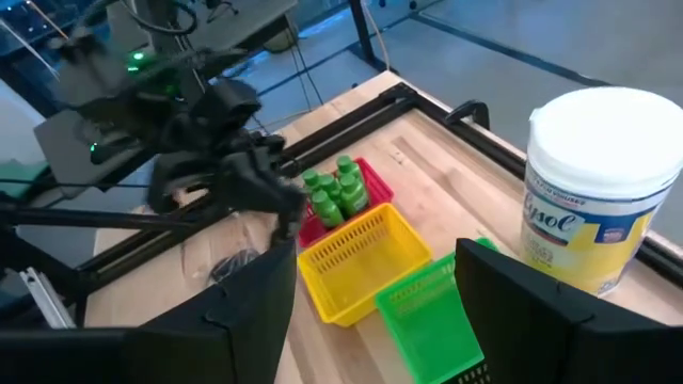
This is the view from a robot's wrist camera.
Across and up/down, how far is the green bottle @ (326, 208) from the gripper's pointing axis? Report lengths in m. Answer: 0.043m left, 0.132m down
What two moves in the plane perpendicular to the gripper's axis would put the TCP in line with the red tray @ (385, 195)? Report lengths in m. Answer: 0.044m right, 0.130m down
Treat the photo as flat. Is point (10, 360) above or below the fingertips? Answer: below
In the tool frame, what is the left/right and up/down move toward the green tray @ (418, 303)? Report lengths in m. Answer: 0.076m right, 0.224m down
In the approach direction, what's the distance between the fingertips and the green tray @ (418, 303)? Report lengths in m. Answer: around 0.261m
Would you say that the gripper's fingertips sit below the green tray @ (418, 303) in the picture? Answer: no
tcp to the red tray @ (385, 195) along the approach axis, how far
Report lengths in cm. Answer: around 39.2cm
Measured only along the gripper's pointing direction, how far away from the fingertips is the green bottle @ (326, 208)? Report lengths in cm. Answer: around 34.7cm
